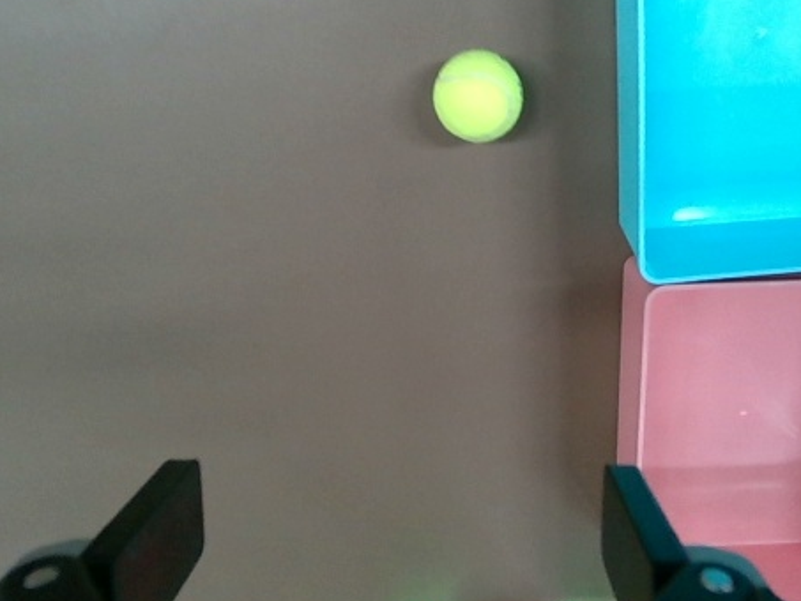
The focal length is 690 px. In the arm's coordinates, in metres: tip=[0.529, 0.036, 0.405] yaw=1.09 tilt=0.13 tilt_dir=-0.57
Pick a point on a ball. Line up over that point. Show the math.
Ball: at (478, 91)
Spot straight below the gripper: (440, 181)
Gap right in the image ≈ 0.029 m
Gap up in the image ≈ 0.075 m
Image right, in the arm's axes = (cos(yaw), sin(yaw)) = (cos(1.09), sin(1.09)) = (0.462, 0.887)
Image up, in the arm's axes = (-sin(yaw), cos(yaw)) = (-0.887, 0.462)
Move = gap right × image right + gap up × image up = 0.029 × (0.462, 0.887) + 0.075 × (-0.887, 0.462) = (-0.053, 0.060) m
Target = tip + move = (0.529, 0.036) + (-0.053, 0.060) = (0.476, 0.096) m
Length of the move = √((-0.053)² + 0.060²) = 0.080 m
Lined up already (within 0.02 m)? 0.080 ≥ 0.02, so no
